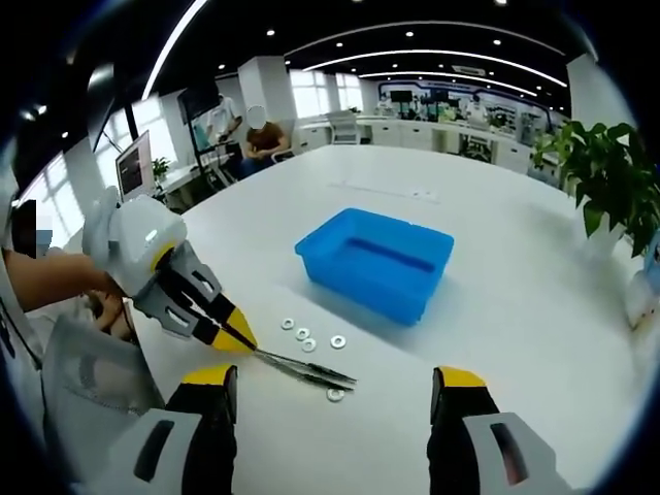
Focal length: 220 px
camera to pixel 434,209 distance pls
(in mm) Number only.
404

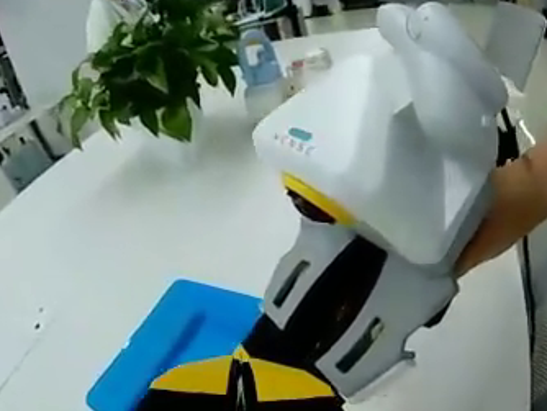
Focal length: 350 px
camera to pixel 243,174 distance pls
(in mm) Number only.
586

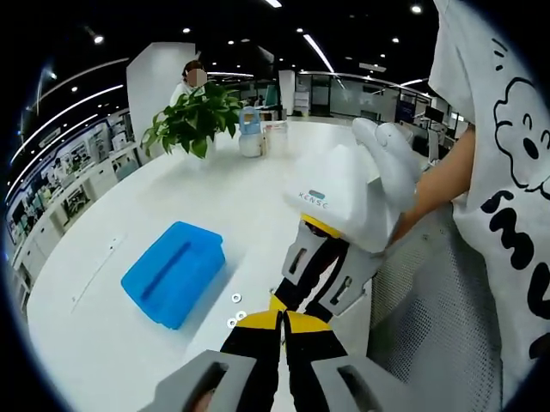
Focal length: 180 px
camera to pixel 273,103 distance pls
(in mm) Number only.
1512

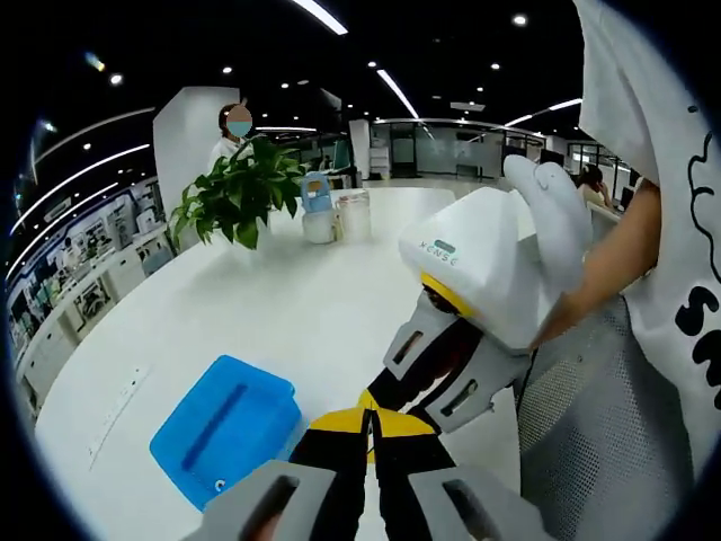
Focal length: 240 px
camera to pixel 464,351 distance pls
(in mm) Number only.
136

